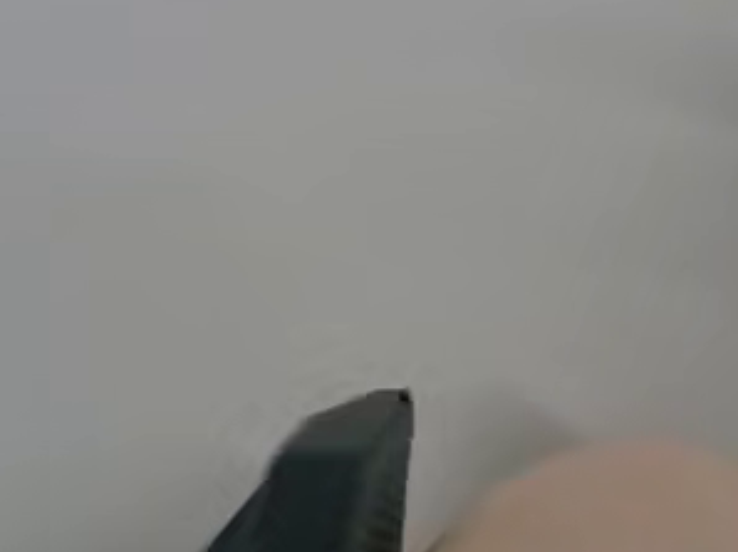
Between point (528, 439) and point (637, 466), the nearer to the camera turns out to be point (637, 466).
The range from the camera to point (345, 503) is 0.072 meters.
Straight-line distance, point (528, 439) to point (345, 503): 0.055 meters.
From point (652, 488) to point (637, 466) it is 0.003 meters.
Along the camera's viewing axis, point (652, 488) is 0.073 meters out.
